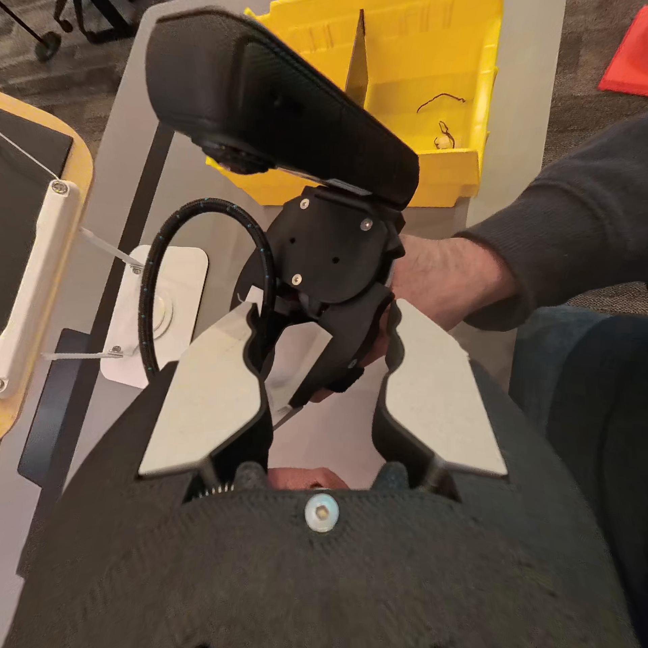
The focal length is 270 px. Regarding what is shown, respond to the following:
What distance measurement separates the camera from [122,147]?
0.525 meters

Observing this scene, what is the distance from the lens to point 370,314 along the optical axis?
0.120m

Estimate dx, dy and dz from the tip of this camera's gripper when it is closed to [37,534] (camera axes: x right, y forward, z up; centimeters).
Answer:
(-45.2, 28.5, -34.2)

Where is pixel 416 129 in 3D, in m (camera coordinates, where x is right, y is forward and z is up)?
(0.120, 0.353, 0.252)

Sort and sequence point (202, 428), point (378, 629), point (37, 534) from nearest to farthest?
point (378, 629) → point (202, 428) → point (37, 534)

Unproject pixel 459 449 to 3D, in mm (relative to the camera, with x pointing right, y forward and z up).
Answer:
(31, 63, -29)

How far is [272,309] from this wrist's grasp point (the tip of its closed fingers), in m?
0.027

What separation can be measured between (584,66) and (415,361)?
1.558m

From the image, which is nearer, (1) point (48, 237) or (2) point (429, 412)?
(2) point (429, 412)

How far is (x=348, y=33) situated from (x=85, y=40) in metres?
2.898

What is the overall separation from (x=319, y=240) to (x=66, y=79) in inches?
121.19

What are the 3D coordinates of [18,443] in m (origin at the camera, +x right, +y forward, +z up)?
(-0.533, 0.474, -0.209)

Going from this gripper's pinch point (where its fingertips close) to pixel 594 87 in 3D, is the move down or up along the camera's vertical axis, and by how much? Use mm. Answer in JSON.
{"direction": "up", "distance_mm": 811}

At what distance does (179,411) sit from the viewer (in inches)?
2.84

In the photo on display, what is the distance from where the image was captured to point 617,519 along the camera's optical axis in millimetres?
220

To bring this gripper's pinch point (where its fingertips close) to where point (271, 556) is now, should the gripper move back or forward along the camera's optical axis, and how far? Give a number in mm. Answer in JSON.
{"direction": "back", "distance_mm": 99}

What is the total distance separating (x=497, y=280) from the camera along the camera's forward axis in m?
0.162

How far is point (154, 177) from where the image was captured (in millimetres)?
484

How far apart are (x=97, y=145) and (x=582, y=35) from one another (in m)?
2.449

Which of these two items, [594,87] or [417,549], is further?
[594,87]

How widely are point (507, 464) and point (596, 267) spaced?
0.169m

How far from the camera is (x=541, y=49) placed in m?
0.325

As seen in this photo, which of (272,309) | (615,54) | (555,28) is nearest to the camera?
(272,309)

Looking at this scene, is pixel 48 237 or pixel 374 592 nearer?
pixel 374 592

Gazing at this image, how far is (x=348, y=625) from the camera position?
0.038 metres

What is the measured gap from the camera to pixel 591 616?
41mm

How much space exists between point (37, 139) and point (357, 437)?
448 millimetres
